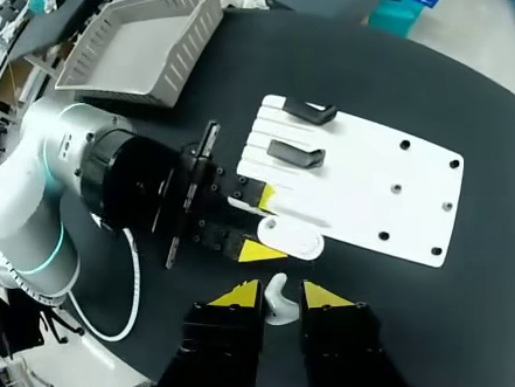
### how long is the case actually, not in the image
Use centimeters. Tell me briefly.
Probably 5 cm.

